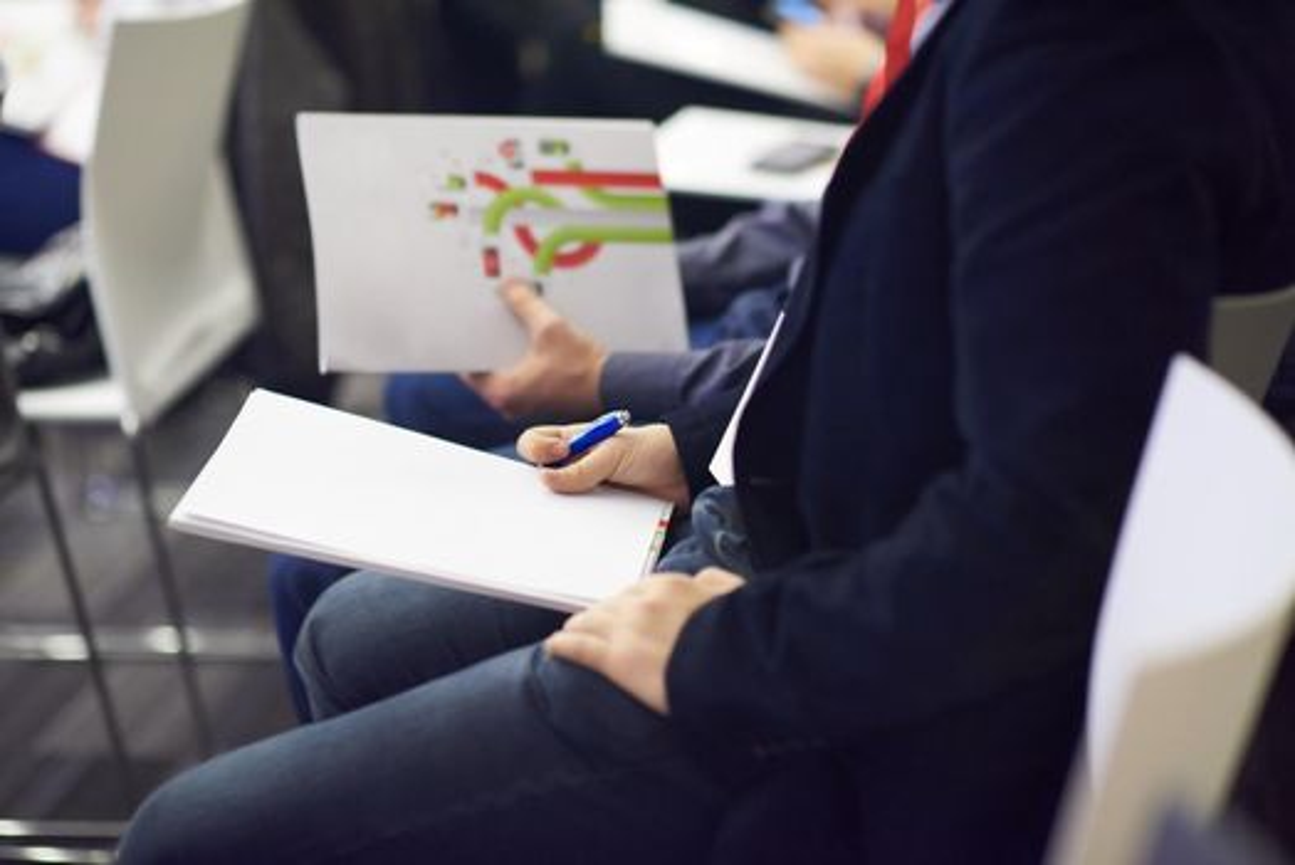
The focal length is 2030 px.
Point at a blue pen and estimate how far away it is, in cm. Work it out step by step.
Pixel: (594, 436)
Edges: (549, 468), (626, 411)
Apparent size = sqrt((626 - 549)^2 + (468 - 411)^2) = 96 px
True size: about 5.9 cm
Distance from the camera = focal length * true size / apparent size = 2030 * 5.9 / 96 = 124.8 cm
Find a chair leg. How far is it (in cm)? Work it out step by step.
Pixel: (82, 621)
Edges: (30, 438), (134, 797)
Apparent size = sqrt((134 - 30)^2 + (797 - 438)^2) = 374 px
True size: about 31.0 cm
Distance from the camera = focal length * true size / apparent size = 2030 * 31.0 / 374 = 168.3 cm
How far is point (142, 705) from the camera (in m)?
1.915
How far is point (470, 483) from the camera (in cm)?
123.3
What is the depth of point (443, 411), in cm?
155.0
